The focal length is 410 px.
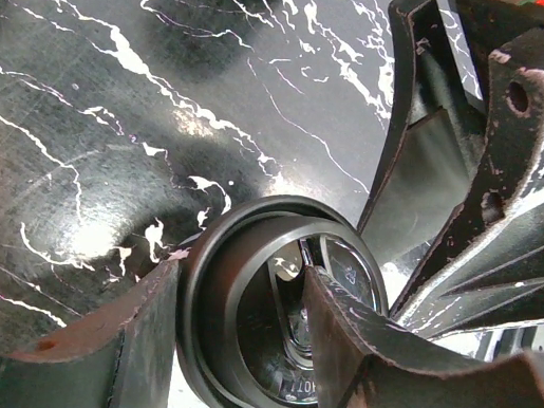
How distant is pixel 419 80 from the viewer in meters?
0.155

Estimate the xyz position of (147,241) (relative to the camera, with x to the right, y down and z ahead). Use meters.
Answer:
(-0.068, 0.020, 0.221)

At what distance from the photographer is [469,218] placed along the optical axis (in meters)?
0.129

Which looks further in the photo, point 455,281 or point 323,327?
point 455,281

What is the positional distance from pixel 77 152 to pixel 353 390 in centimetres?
18.5

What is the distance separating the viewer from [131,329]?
82 mm

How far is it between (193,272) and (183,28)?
16.9 centimetres

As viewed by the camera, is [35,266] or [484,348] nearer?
[35,266]

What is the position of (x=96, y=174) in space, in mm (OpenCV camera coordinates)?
(-91, -15, 210)

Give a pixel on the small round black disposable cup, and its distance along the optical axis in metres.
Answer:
(212, 336), 0.130 metres

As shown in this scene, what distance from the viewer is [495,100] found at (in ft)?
0.356

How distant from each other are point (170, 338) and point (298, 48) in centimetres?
23.4

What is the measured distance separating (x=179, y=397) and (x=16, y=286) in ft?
0.342

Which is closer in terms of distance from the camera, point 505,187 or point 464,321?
point 505,187

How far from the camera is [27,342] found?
0.187 m

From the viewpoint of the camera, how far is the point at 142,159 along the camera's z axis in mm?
224

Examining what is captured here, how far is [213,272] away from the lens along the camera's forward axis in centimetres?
13.5

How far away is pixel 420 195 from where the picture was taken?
0.603ft
